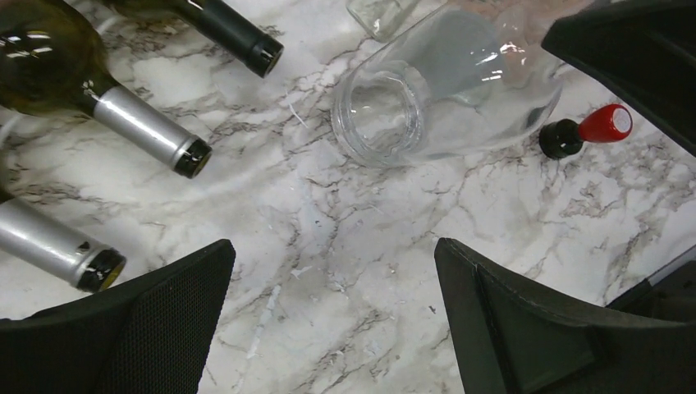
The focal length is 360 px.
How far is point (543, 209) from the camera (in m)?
0.38
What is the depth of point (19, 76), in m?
0.20
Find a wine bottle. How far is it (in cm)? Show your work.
Position in the image: (37, 238)
Endpoints: (40, 268), (64, 224)
Apparent size = √((64 − 40)² + (268 − 224)²) = 50 px
Actual size ≈ 2.7 cm
Depth = focal length × actual size ÷ apparent size = 360 × 2.7 ÷ 50 = 19.4 cm
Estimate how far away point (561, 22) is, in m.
0.14
